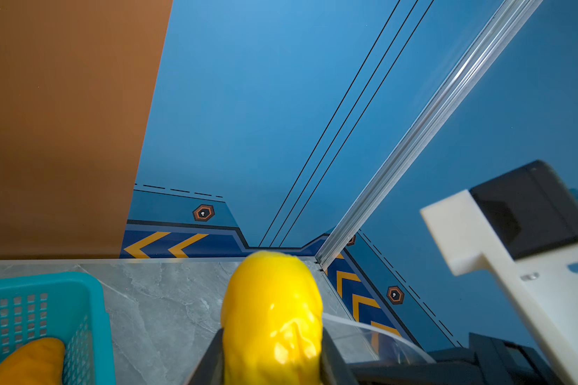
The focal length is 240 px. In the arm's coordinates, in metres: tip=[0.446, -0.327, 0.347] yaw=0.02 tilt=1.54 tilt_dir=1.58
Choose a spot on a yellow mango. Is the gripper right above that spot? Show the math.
Yellow mango: pixel (271, 307)
Spot straight below the gripper: (273, 339)
Offset right in the image ≈ -0.012 m
Offset up in the image ≈ -0.007 m, ignoring height (the point only appears above the landing spot because of the viewpoint)
Image right, in the arm's axes = (cos(yaw), sin(yaw)) = (cos(0.02), sin(0.02)) = (1.000, 0.020)
Image up, in the arm's axes = (-sin(yaw), cos(yaw)) = (-0.020, 1.000)
Move = offset right × image right + offset up × image up = -0.012 × (1.000, 0.020) + (-0.007) × (-0.020, 1.000) = (-0.012, -0.007) m
New position = tip + move = (0.446, -0.327) + (-0.012, -0.007) = (0.434, -0.334) m
Length of the move = √((-0.012)² + (-0.007)²) = 0.014 m
Lined up (within 0.02 m)? 0.014 < 0.02, so yes
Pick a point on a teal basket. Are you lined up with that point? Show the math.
Teal basket: pixel (2, 313)
Spot straight below the gripper: (273, 339)
Offset right in the image ≈ -0.200 m
Offset up in the image ≈ 0.115 m
Image right, in the arm's axes = (cos(yaw), sin(yaw)) = (cos(0.02), sin(0.02)) = (1.000, 0.020)
Image up, in the arm's axes = (-sin(yaw), cos(yaw)) = (-0.020, 1.000)
Move = offset right × image right + offset up × image up = -0.200 × (1.000, 0.020) + 0.115 × (-0.020, 1.000) = (-0.202, 0.111) m
New position = tip + move = (0.446, -0.327) + (-0.202, 0.111) = (0.244, -0.216) m
Length of the move = √((-0.202)² + 0.111²) = 0.230 m
Lined up (within 0.02 m)? 0.230 ≥ 0.02, so no
